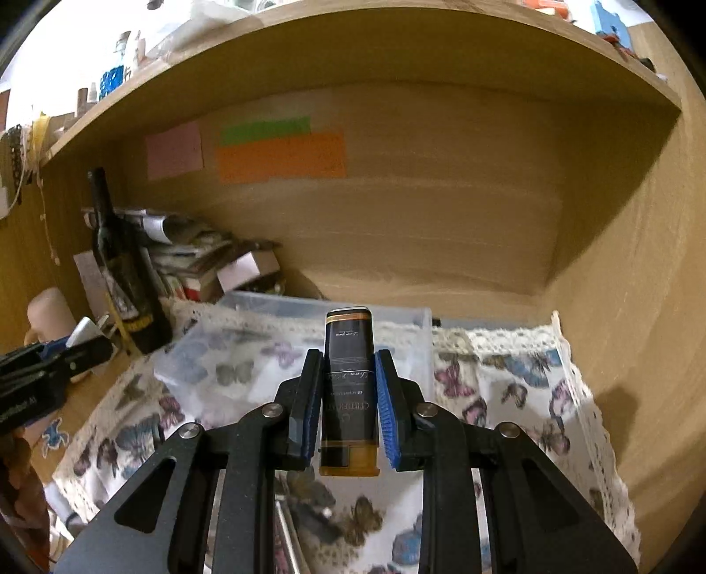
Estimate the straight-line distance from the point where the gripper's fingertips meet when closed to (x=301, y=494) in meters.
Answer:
0.156

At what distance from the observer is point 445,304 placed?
1.346 feet

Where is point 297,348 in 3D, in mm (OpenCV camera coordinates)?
(-66, 73, 355)

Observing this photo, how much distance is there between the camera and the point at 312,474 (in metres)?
0.206

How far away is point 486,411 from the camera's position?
247 mm

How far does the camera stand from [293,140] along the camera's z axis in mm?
329

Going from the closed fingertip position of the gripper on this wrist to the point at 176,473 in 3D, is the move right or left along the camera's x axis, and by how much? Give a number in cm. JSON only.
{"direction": "left", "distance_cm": 4.3}

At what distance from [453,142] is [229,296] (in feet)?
1.157

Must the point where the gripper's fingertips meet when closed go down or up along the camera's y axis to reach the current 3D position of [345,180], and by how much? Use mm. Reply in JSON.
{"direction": "up", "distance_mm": 189}

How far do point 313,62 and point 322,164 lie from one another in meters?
0.146

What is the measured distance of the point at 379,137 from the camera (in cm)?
30.7

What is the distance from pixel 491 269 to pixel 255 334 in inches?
14.13

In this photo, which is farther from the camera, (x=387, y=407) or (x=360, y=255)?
(x=360, y=255)

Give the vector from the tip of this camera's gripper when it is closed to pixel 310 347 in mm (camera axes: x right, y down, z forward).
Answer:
(-48, 36, 228)

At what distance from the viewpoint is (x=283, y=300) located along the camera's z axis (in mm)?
322

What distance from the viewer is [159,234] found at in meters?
0.308

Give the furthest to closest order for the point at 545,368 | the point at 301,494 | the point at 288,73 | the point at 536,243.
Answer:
the point at 536,243
the point at 545,368
the point at 288,73
the point at 301,494

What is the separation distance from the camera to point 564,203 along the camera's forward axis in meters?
0.277

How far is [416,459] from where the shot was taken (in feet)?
0.208

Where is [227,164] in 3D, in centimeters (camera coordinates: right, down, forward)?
(-18.5, -20.1, 36.2)

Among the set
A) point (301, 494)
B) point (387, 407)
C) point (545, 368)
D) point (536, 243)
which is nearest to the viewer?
point (387, 407)

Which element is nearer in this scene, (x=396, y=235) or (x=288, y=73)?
(x=288, y=73)

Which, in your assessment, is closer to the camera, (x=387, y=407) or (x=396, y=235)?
(x=387, y=407)

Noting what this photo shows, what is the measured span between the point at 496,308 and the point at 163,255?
1.709ft

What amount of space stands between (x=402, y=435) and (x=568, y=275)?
35.8 cm

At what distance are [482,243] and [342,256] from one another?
8.24 inches

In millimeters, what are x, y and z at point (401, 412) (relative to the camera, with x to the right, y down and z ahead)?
(17, 37, 78)
